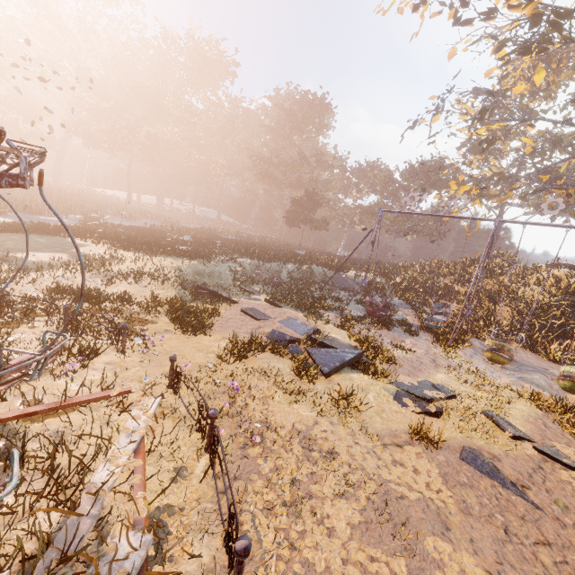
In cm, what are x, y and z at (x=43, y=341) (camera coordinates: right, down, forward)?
(-373, 83, 439)

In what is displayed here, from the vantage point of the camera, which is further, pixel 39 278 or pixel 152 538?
pixel 39 278

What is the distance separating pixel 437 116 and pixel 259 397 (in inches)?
945

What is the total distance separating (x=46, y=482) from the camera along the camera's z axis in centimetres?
348

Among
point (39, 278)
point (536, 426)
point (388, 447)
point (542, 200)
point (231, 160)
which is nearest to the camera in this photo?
point (388, 447)

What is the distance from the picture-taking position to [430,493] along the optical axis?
16.1 ft

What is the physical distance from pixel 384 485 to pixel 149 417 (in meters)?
3.85

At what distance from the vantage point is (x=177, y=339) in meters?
8.52

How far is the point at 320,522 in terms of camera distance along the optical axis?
3.85 metres

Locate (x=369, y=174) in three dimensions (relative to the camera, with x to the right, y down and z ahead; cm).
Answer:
(1674, -2296, 5853)

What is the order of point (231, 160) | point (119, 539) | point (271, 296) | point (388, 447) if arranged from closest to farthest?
point (119, 539), point (388, 447), point (271, 296), point (231, 160)

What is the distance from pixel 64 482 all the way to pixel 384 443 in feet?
18.2

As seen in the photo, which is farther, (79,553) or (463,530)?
(463,530)

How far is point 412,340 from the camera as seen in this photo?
1390 centimetres

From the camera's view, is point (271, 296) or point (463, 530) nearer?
point (463, 530)

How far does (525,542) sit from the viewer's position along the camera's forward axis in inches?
177

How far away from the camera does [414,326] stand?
1684 cm

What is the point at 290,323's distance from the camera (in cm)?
1256

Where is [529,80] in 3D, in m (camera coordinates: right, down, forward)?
(31.16, -26.65, 37.00)

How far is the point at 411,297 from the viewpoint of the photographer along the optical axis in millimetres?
21328

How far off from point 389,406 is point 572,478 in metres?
3.79

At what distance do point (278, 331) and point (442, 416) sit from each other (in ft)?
19.2

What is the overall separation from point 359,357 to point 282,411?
4169 millimetres
